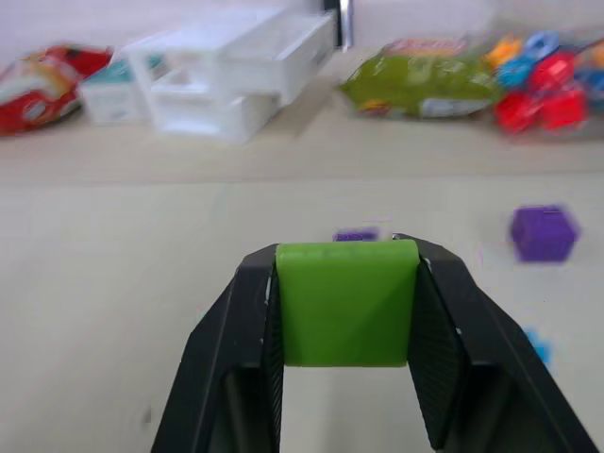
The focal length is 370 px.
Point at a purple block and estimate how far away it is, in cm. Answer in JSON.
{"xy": [544, 231], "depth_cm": 23.2}
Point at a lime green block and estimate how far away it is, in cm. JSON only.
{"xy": [346, 292], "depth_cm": 7.9}
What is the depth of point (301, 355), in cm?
8.6
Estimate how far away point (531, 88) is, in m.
0.350
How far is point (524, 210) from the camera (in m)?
0.247
